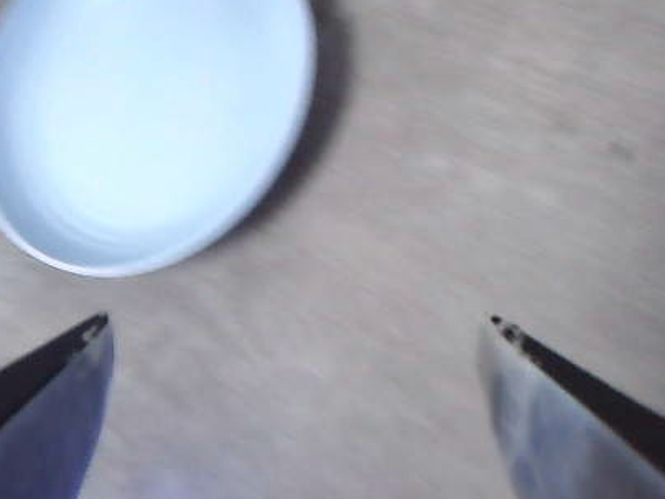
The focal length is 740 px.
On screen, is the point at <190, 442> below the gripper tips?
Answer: Yes.
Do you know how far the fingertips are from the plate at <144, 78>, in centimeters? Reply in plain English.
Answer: The plate at <144, 78> is located 29.7 centimeters from the end effector's fingertips.
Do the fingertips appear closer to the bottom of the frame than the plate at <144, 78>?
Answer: Yes.
